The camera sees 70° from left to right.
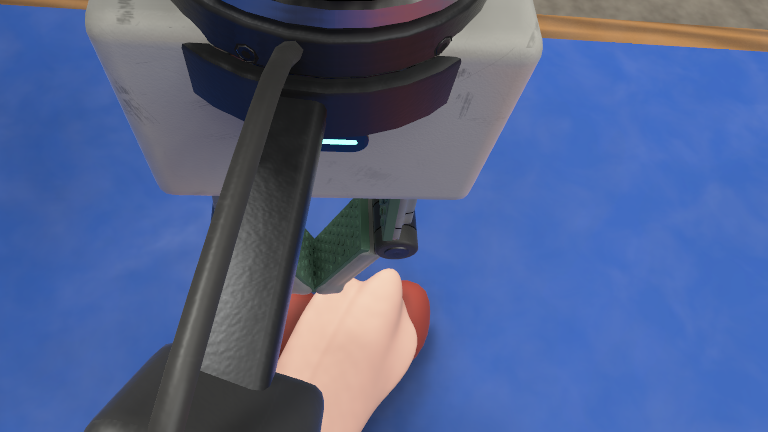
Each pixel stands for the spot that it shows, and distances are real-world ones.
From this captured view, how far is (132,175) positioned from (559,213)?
1.006ft

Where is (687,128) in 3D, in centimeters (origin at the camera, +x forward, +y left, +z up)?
(46.6, -25.6, 7.4)

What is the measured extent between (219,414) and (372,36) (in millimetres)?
56

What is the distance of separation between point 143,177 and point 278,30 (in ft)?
1.102

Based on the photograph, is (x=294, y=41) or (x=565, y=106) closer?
(x=294, y=41)

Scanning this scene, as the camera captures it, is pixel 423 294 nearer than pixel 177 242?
Yes

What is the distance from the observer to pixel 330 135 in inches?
3.83

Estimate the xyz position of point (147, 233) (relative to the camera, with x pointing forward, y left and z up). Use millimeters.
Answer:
(363, 156, -12)

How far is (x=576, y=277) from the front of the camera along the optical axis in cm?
38.7

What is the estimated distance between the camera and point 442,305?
0.365 meters

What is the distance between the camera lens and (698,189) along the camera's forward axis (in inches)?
17.21

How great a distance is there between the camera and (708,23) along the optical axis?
1716 millimetres

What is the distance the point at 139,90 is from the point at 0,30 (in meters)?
0.429

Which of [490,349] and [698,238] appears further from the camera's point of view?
[698,238]

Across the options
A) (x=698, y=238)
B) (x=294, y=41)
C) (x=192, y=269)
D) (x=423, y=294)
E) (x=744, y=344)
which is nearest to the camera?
(x=294, y=41)

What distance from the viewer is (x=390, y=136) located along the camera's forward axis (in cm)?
11.4

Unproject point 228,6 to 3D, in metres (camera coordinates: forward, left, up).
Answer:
(0.082, 0.023, 0.031)

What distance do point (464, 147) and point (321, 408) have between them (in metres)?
0.066

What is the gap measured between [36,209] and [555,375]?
0.354 metres

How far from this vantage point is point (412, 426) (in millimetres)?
328

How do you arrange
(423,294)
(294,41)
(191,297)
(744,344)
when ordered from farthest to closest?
(744,344) > (423,294) > (294,41) > (191,297)

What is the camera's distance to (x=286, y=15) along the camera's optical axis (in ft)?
0.257

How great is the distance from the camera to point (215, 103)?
0.317ft
